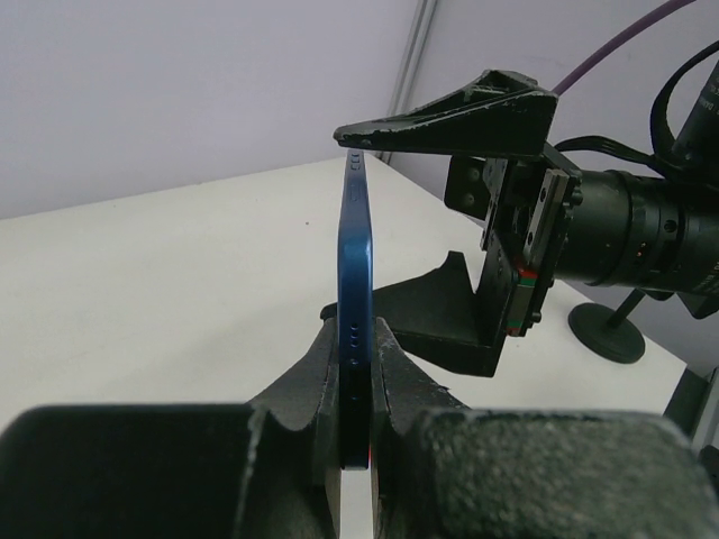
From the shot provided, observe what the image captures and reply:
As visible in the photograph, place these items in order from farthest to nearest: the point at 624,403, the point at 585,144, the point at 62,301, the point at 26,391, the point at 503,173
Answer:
the point at 624,403 > the point at 62,301 > the point at 26,391 > the point at 585,144 > the point at 503,173

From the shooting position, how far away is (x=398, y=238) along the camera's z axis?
726 mm

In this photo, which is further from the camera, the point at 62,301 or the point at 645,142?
the point at 645,142

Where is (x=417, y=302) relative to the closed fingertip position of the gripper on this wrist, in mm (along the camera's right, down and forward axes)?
(30, -4, 77)

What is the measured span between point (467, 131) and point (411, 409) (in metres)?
0.13

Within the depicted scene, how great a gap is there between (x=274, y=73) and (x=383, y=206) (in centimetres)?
28.2

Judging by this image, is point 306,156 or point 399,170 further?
point 399,170

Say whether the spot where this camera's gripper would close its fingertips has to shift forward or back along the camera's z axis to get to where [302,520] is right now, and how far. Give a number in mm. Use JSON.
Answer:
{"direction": "back", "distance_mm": 90}

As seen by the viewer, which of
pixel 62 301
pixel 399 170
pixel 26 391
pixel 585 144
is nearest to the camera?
pixel 585 144

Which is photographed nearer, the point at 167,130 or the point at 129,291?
the point at 129,291

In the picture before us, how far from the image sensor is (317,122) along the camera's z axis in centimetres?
80.5

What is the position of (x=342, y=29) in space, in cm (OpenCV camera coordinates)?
(-3.3, -40.7, 72.1)

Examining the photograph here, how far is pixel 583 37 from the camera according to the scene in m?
0.67

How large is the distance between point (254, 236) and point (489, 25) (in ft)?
1.80

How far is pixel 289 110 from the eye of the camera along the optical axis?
2.443 ft

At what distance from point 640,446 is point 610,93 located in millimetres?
785

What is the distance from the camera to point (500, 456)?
1.24 inches

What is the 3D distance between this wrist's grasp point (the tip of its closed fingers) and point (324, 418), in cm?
8.1

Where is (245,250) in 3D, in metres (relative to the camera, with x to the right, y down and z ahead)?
(-0.160, -0.035, 0.607)

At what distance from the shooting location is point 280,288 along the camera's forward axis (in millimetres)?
569

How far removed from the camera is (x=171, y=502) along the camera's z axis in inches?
1.17

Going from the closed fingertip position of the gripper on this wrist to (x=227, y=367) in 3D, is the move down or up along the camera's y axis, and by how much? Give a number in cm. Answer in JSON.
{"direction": "down", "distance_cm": 7.8}

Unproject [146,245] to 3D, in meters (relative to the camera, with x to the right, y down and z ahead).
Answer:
(-0.278, -0.040, 0.565)

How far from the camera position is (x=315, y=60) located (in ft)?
2.36

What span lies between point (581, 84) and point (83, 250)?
2.476ft

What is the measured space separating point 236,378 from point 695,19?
0.73 m

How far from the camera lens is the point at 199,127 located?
0.65 metres
